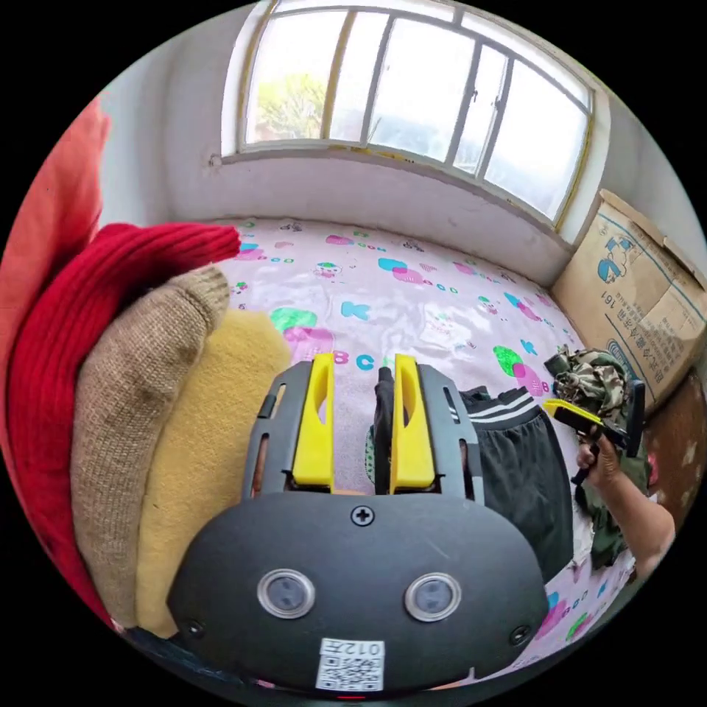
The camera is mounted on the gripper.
1. How much distance separates the camera from the surface at [419, 210]? I need it in cm. Tell me briefly.
It's roughly 93.2 cm from the lens.
2. Of the surface at [476, 193] and the surface at [279, 219], which is a longer way from the camera? Tell me briefly.
The surface at [279, 219] is farther.
3. does the surface at [453, 280] sit further than 100 cm away from the lens
No.
4. Which is farther out, the surface at [355, 353] or the surface at [517, 276]? Tell me briefly.
The surface at [517, 276] is farther.
5. How far does the surface at [453, 280] sit from the surface at [345, 173]? I need it in cm. Tell me briefly.
They're about 77.6 cm apart.
